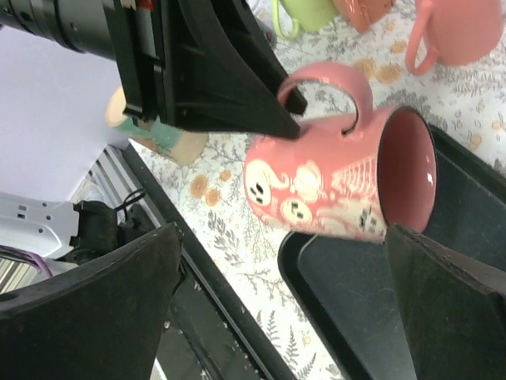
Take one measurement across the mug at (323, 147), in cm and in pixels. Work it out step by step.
True span ≈ 12.5 cm
Edge pixels: (256, 138), (435, 164)
Span in the image = √((435 − 256)² + (164 − 138)²) = 181 px
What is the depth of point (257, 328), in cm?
45.1
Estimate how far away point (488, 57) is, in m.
0.40
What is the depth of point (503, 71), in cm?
38.3
